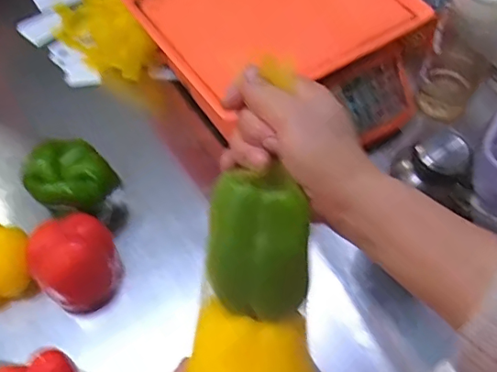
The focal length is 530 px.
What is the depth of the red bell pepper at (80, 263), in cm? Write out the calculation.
Endpoints: (75, 212), (75, 313)
Physical span ≈ 9.7 cm
Apparent span = 313 - 212 = 101 px
Depth = focal length * physical span / apparent span = 530 * 9.7 / 101 = 50.9 cm
